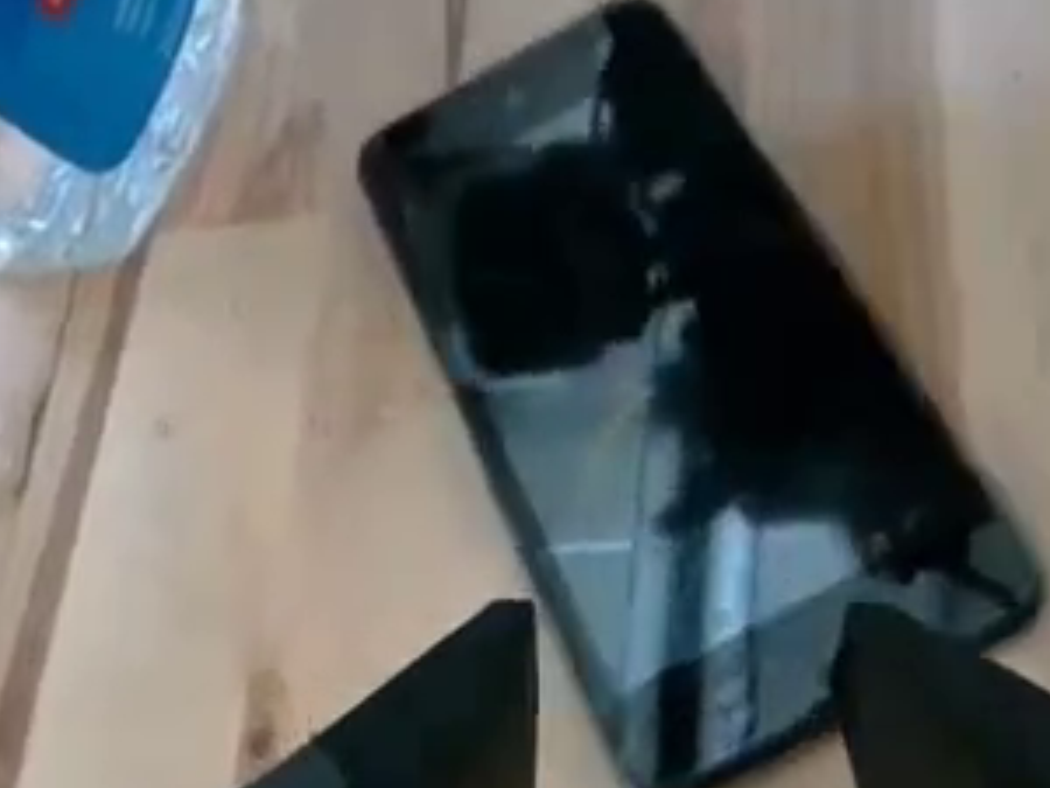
**Question:** distance camera the black phone
(Unit: mm) Answer in JSON.
**Answer:** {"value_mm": 205}

**Question:** How wide does the hand have to open to take the black phone? (Unit: mm) Answer in JSON.
**Answer:** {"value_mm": 75}

